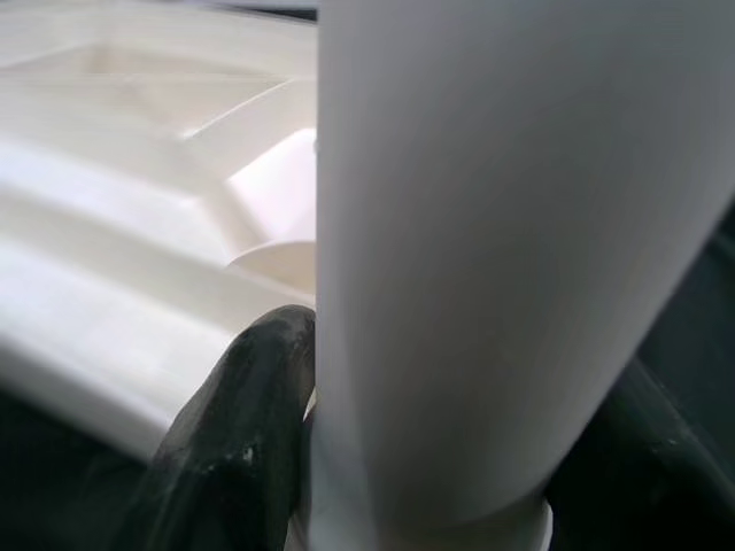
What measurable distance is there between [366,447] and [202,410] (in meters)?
0.022

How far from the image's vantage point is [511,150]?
0.054 metres

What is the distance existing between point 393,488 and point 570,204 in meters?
0.043

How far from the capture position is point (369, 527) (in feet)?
0.210

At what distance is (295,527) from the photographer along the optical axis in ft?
0.221

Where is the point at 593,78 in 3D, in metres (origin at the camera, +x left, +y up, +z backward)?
(-0.025, 0.021, -0.051)

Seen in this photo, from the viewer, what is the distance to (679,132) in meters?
0.055

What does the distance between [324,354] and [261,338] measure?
13 mm

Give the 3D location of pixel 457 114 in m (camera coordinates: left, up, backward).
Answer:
(-0.011, 0.018, -0.054)

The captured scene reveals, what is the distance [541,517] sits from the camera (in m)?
0.064

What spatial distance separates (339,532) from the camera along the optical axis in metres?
0.066

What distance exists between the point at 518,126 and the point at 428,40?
0.014 m

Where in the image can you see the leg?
(482, 253)

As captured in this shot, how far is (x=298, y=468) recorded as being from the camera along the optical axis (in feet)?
0.220

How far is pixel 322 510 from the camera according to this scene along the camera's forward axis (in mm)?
67
